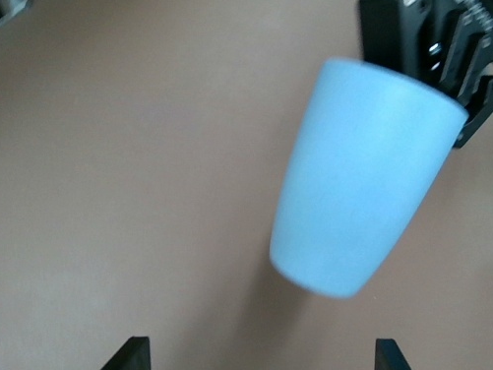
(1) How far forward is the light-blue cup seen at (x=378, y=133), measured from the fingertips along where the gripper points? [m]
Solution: 0.044
